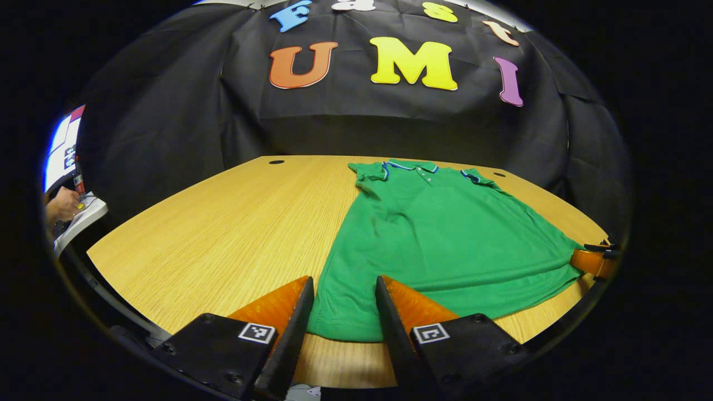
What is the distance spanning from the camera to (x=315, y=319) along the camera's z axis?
108mm

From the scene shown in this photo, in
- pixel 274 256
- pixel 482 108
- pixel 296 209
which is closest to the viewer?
pixel 274 256

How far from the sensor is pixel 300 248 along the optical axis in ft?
0.637

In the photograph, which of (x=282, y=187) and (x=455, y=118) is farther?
(x=455, y=118)

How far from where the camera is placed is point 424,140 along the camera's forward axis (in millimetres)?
654

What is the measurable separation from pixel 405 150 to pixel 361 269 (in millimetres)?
636

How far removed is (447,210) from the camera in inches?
10.79

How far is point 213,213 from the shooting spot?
0.246 metres

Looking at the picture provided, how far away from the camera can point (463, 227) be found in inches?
8.99

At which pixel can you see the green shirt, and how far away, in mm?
[439,245], 197 mm

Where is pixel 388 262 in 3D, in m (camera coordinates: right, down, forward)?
(0.036, 0.072, 0.176)

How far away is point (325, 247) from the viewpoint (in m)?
0.198

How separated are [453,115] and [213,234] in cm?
87.9

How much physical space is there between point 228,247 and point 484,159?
0.947 m

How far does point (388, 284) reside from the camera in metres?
0.127

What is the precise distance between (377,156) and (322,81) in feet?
1.488

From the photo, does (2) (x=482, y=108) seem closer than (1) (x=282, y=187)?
No

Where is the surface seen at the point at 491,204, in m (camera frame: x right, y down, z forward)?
(0.277, 0.006, 0.286)
